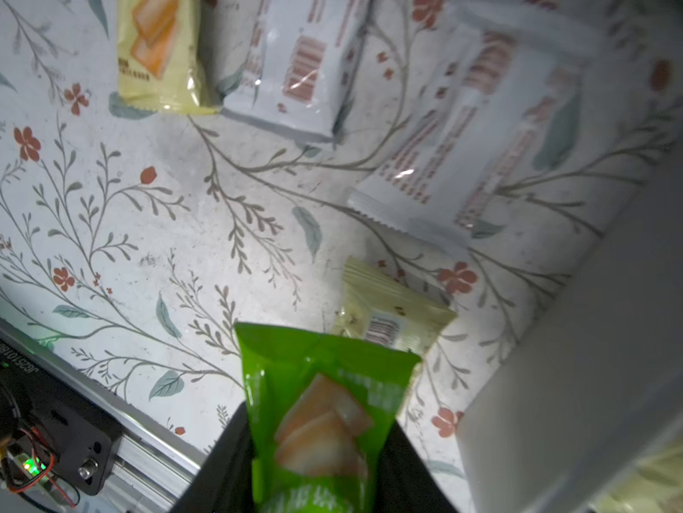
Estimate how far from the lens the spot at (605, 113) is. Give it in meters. approximately 0.115 m
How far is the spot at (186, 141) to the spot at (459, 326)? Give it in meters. approximately 0.159 m
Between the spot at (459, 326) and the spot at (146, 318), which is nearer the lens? the spot at (459, 326)
